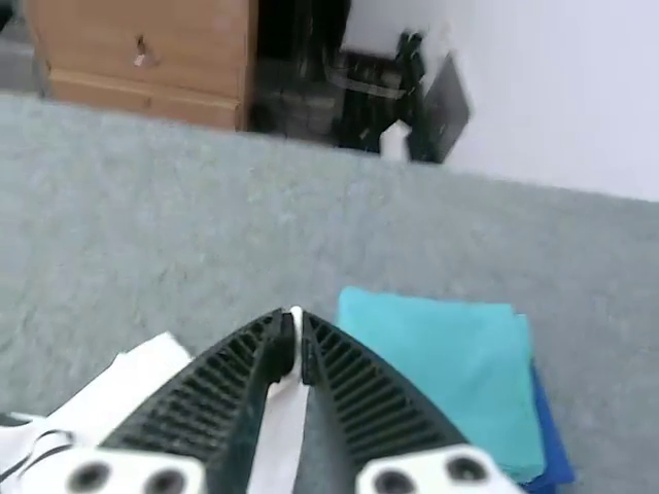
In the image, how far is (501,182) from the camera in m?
0.536

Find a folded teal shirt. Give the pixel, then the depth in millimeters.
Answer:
(442,360), 376 millimeters

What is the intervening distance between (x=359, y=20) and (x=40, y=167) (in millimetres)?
1265

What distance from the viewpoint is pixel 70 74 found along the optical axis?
1147 millimetres

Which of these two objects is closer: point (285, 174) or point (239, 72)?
point (285, 174)

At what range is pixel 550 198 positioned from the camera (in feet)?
1.749

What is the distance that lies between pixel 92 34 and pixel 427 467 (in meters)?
1.211

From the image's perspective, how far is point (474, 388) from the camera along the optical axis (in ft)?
1.203

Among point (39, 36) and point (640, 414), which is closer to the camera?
point (640, 414)

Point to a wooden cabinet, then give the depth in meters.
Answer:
[133,51], 1.075 meters

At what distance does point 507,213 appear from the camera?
51.4 centimetres

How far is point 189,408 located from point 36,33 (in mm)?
1242

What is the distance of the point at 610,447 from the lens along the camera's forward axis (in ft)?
1.313

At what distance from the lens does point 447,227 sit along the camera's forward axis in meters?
0.493

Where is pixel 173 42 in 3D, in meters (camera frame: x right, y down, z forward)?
(-0.334, -0.442, 1.046)

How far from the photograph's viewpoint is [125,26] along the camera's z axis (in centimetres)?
102.0

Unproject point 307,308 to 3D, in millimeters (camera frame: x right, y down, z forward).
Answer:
(-15, 61, 422)

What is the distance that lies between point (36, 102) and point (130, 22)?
61.2cm

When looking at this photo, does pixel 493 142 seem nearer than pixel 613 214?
No
